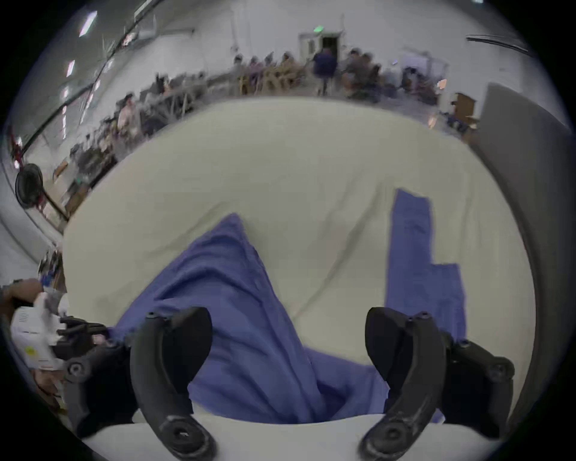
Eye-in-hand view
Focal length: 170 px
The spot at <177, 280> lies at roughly 21.1 centimetres from the camera.
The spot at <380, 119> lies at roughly 56.5 centimetres from the camera.
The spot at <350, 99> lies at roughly 246.9 centimetres from the camera.
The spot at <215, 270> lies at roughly 22.2 centimetres from the camera.
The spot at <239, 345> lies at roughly 16.7 centimetres from the camera.
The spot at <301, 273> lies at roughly 22.1 centimetres from the camera.
